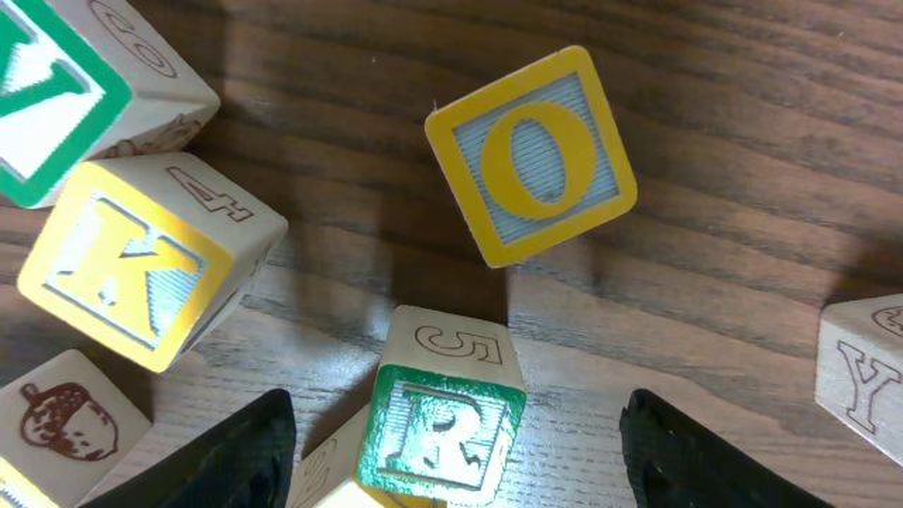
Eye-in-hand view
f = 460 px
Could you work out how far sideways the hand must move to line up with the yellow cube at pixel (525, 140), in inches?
0.5 to the right
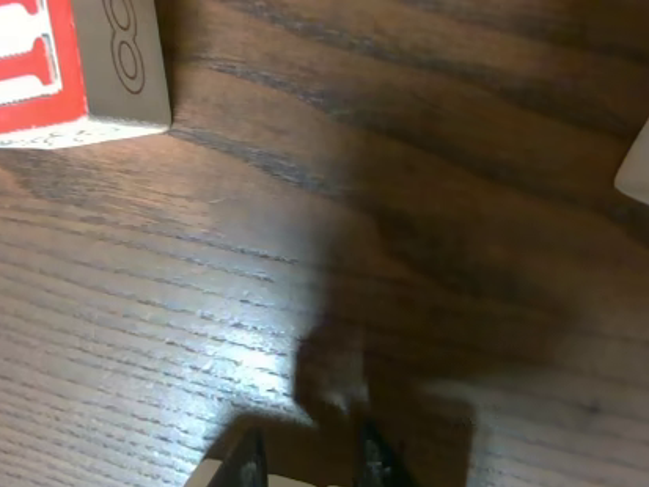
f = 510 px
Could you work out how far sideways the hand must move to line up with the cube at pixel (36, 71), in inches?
1.5 to the left
